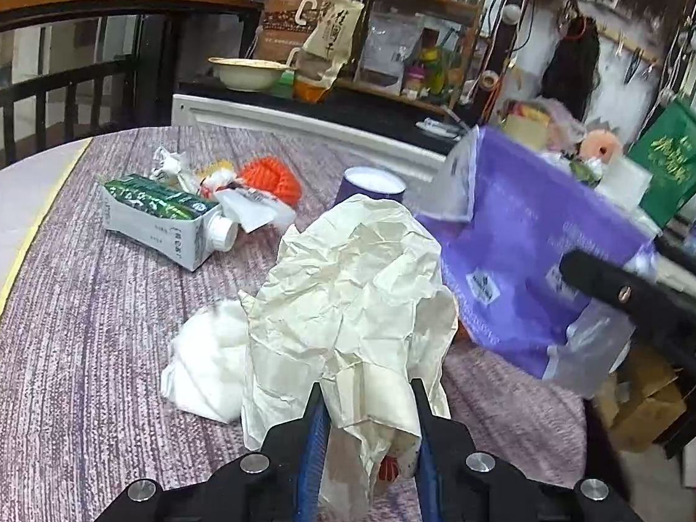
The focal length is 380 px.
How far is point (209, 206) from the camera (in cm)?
27.8
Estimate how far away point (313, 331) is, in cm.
12.0
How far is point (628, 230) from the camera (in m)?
0.15
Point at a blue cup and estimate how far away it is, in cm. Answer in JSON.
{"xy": [368, 181], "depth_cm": 36.3}
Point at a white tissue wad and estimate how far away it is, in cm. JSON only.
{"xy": [355, 312], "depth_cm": 12.1}
